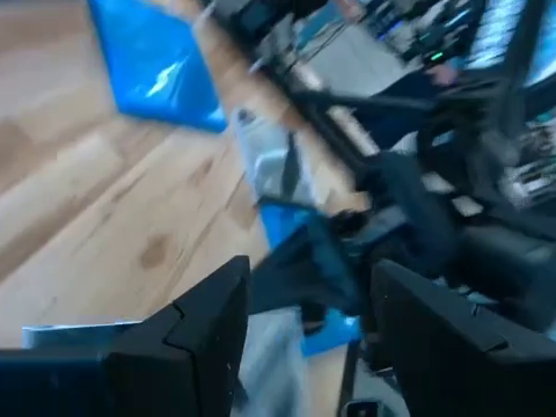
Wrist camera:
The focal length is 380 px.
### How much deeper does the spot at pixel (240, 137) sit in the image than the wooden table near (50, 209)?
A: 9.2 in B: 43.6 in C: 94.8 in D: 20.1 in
A

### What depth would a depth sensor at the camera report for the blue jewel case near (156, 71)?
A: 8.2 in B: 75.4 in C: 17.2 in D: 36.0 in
C

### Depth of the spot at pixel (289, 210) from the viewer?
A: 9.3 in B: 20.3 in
B

